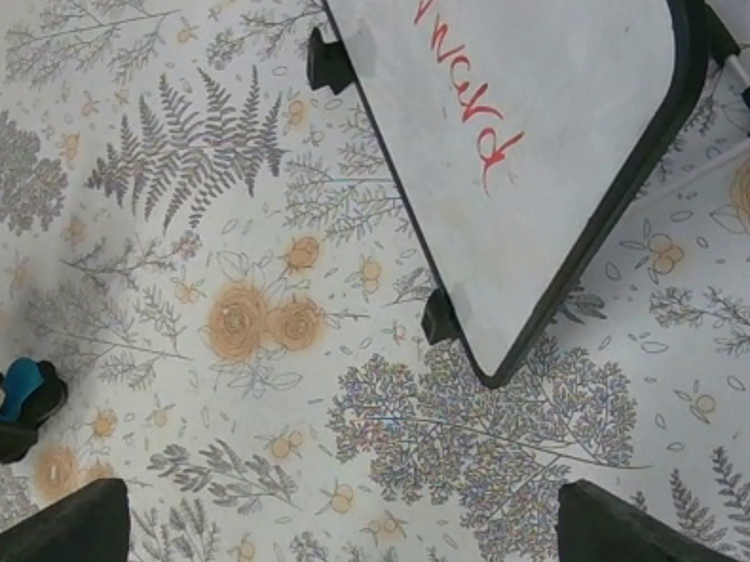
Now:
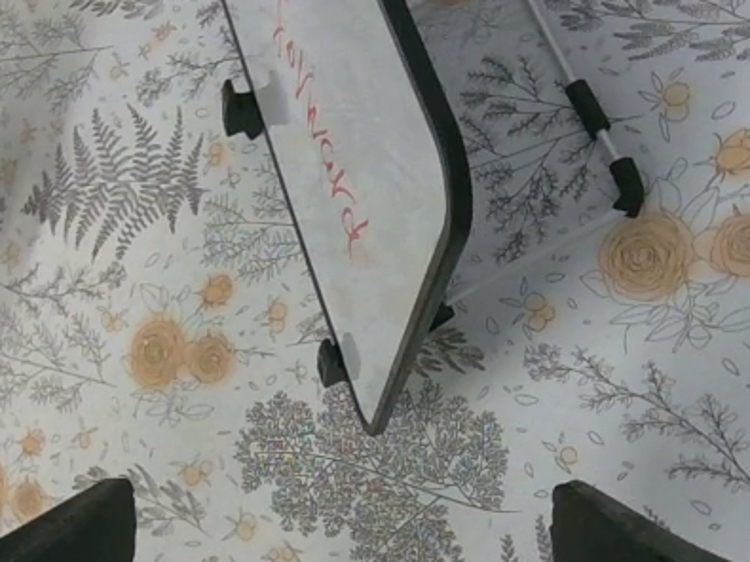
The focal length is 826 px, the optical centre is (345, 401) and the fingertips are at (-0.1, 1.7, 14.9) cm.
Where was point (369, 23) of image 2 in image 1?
out of view
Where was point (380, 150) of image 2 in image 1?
[557, 42]
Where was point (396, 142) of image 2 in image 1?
[588, 23]
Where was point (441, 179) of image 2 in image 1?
[670, 40]
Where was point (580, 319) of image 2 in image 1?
[712, 259]
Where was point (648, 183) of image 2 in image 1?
out of view
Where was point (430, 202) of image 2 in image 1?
[641, 79]
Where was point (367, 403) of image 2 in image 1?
[487, 355]
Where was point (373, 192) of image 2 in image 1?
[534, 98]
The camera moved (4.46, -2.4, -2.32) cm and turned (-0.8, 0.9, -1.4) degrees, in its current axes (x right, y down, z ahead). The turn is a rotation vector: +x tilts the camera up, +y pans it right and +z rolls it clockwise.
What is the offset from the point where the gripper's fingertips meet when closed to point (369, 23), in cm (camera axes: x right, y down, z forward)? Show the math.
Same point in image 1: out of view, so can't triangulate
Depth by eye ≈ 21.4 cm
Right of the camera = (x - centre x) · depth / focal length = (369 - 345) · 21.4 / 826 = 0.6 cm
Down from the camera = (y - centre y) · depth / focal length = (23 - 401) · 21.4 / 826 = -9.8 cm
Offset = (right, down, depth) - fingertips = (0.6, -9.8, 21.4) - (-0.1, 1.7, 14.9) = (0.7, -11.5, 6.5) cm
Is that point where the fingertips would close? no
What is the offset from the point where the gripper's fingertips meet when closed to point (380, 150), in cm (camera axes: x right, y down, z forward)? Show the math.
Same point in image 1: (557, 42)
Lens distortion: small
Corrected for the turn = (557, 42) rotated by (0.8, -0.9, 1.4) degrees = (553, 35)
Parallax in x = 553 - 380 = 173 px
Pixels from centre = 553 - 345 = 208 px
Depth = (focal length · move right - pixels from centre · move ahead) / parallax = (826 · 4.46 - 208 · (-2.32)) / 173 = (3683.96 - (-482.56)) / 173 = 4166.52 / 173 = 24.1 cm
Right of the camera = (x - centre x) · depth / focal length = (380 - 345) · 24.1 / 826 = 1.0 cm
Down from the camera = (y - centre y) · depth / focal length = (150 - 401) · 24.1 / 826 = -7.3 cm
Offset = (right, down, depth) - fingertips = (1.0, -7.3, 24.1) - (-0.1, 1.7, 14.9) = (1.1, -9.0, 9.2) cm
Is that point where the fingertips would close? no
